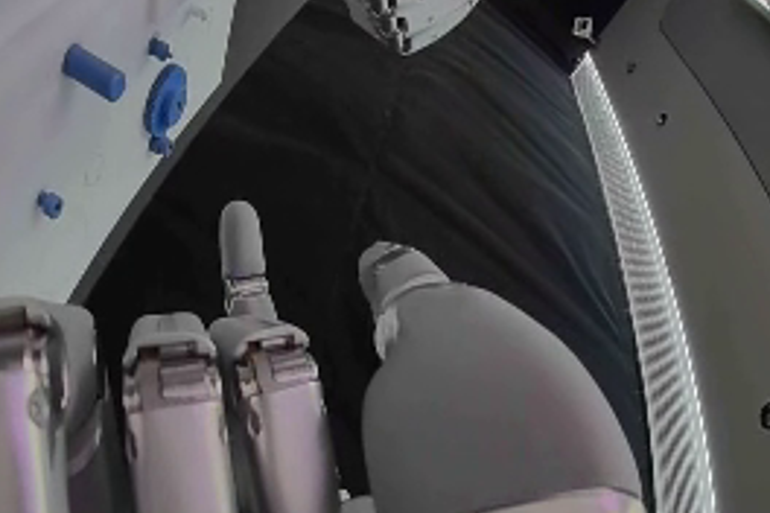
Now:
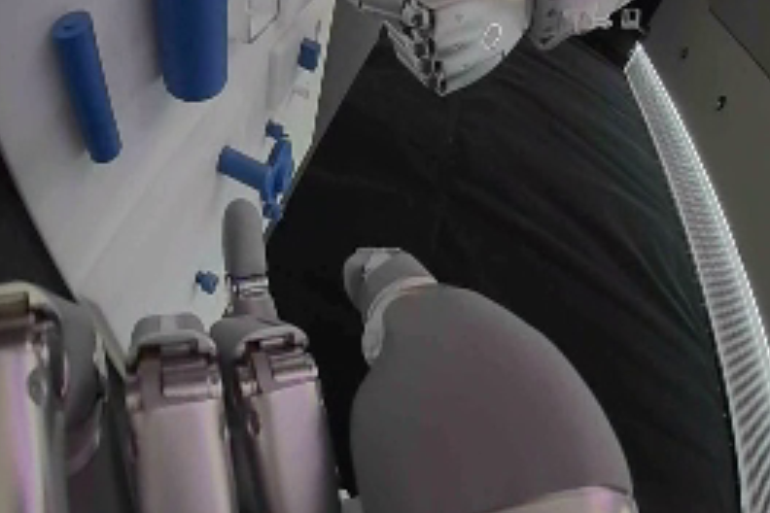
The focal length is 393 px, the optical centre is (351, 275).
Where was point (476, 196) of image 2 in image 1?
[406, 173]
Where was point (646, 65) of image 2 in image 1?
[592, 75]
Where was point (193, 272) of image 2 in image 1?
[35, 191]
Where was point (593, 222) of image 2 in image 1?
[524, 216]
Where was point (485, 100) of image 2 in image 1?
[428, 80]
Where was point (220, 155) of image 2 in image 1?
[66, 54]
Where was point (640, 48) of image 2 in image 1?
[588, 57]
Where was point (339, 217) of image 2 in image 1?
[260, 175]
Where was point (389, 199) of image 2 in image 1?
[314, 164]
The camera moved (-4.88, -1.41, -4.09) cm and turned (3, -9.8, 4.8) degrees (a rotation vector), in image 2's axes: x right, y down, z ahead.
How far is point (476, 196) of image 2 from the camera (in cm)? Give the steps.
Same point in image 1: (406, 173)
Lens distortion: too large to triangulate
Estimated depth ≈ 130.7 cm
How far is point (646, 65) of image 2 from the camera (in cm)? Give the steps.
Same point in image 1: (592, 75)
Lens distortion: too large to triangulate
Estimated depth ≈ 230.7 cm
